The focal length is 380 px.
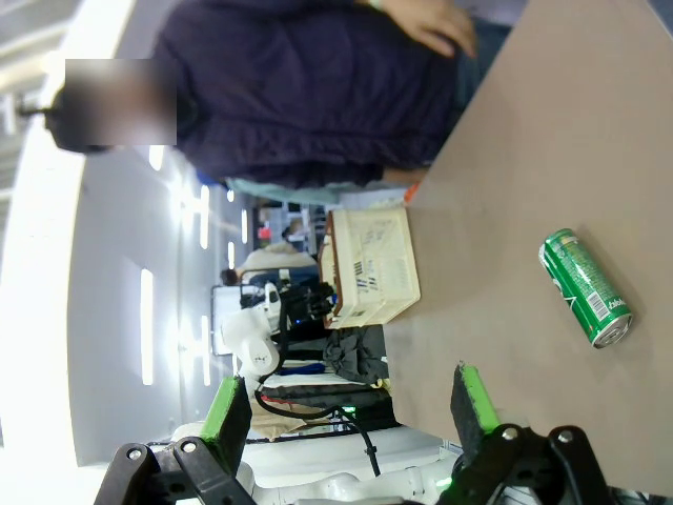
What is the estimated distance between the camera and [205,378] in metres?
3.30

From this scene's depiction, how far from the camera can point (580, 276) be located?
326mm

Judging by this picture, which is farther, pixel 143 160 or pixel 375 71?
pixel 143 160

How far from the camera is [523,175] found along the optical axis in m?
0.48

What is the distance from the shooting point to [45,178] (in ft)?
6.22

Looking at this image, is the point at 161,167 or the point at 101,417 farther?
the point at 161,167

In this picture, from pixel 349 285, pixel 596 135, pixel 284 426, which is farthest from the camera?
pixel 284 426

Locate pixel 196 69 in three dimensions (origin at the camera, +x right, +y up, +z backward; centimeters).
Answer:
(-27.6, 36.3, -63.2)

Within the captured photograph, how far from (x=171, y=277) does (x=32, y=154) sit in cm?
160.4

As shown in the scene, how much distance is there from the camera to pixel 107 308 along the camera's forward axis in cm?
233.8

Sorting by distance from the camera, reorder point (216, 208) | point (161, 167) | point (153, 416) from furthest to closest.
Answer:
point (216, 208), point (161, 167), point (153, 416)

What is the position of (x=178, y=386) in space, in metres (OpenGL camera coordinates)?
(-1.378, -1.061, -2.930)

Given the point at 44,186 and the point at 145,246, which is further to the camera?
the point at 145,246

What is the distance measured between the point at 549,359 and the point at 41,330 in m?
2.48

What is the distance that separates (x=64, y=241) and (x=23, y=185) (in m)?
0.47

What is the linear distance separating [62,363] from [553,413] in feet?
7.98

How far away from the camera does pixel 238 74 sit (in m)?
0.64

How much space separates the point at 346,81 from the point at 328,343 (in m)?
1.38

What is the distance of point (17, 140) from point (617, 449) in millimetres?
3343

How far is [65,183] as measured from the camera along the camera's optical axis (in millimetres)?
1964

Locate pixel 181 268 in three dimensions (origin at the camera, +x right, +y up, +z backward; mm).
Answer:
(-1452, -70, -3280)

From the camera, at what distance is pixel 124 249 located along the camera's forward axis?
2602 millimetres

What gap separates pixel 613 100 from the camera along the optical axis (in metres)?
0.29
